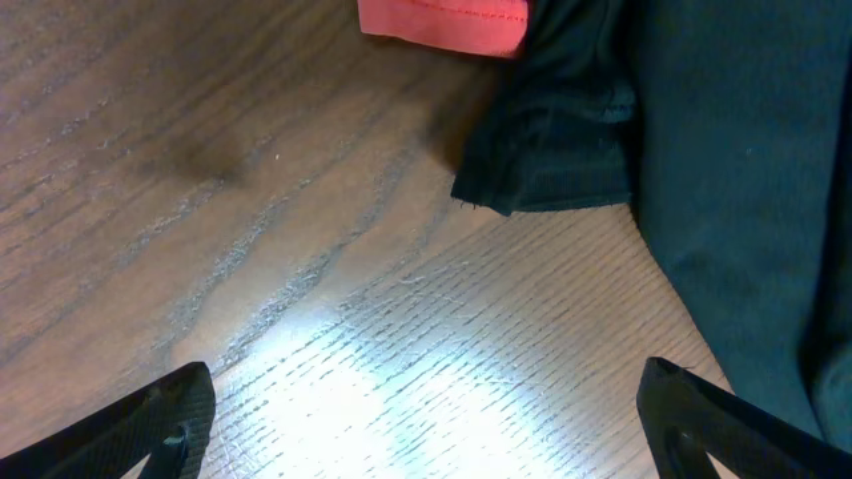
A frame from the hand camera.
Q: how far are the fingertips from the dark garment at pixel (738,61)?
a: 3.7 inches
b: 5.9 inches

b

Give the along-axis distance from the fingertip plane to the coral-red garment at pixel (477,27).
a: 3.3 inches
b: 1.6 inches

a

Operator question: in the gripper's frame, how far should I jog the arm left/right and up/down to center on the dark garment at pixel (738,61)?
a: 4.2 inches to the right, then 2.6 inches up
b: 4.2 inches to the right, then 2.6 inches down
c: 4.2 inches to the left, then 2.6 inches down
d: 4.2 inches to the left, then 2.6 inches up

a

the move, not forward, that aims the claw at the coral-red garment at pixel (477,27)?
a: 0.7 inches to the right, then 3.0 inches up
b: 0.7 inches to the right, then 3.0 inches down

a

